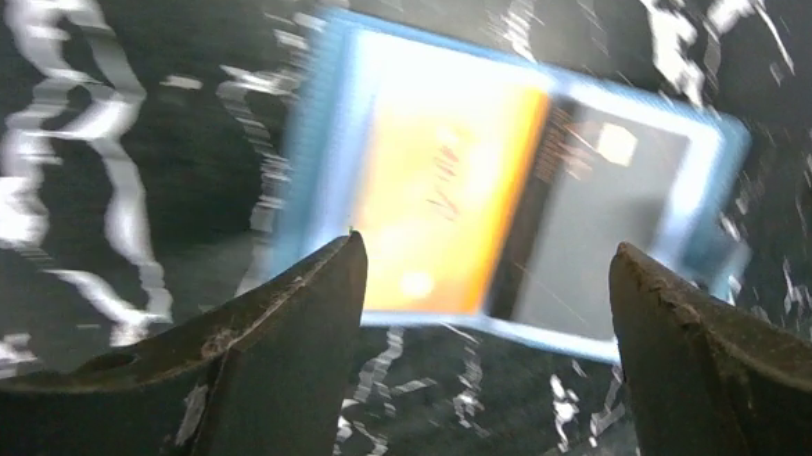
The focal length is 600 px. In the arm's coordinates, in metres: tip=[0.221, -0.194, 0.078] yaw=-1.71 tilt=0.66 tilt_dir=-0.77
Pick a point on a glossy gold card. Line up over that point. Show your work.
Glossy gold card: pixel (456, 129)
Going straight down, the gripper lands at: (417, 178)
Error right in the picture ≈ 0.014 m
Error up in the picture ≈ 0.015 m
Picture right, in the arm's axes = (cos(yaw), sin(yaw)) = (cos(-1.71), sin(-1.71)) = (-0.139, -0.990)
Picture up, in the arm's axes = (-sin(yaw), cos(yaw)) = (0.990, -0.139)
Move = error right × picture right + error up × picture up = 0.014 × (-0.139, -0.990) + 0.015 × (0.990, -0.139) = (0.013, -0.016) m
Goal = tip + move = (0.221, -0.194) + (0.013, -0.016) = (0.234, -0.210) m
Length of the move = √(0.013² + (-0.016)²) = 0.021 m
Lined up to begin with (within 0.02 m)? 0.021 ≥ 0.02, so no
